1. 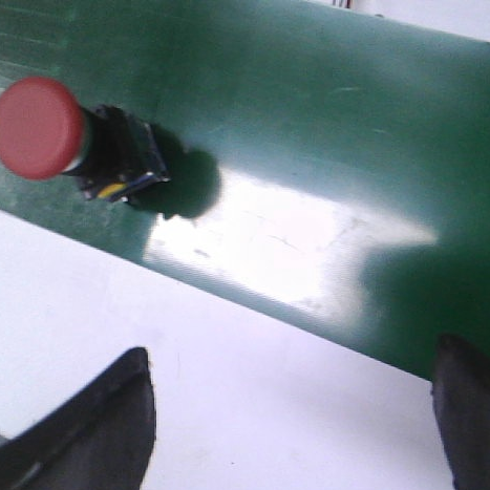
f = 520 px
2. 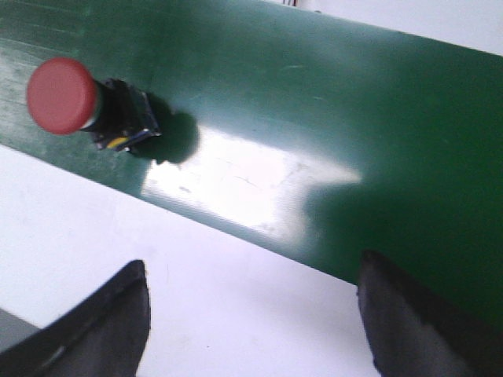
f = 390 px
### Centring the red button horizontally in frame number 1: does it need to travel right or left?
Right

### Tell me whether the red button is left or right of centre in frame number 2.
Left

